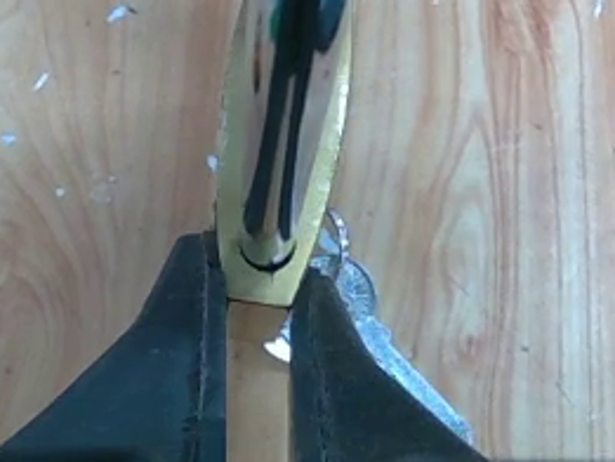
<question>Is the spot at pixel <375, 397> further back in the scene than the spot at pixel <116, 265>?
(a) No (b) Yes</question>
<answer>a</answer>
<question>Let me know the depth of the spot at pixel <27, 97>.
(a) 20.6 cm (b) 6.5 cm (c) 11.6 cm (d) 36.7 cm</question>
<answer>a</answer>
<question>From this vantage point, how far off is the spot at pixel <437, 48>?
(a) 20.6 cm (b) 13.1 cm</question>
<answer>a</answer>
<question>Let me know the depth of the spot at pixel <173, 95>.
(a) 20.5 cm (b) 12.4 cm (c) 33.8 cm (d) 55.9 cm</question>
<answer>a</answer>
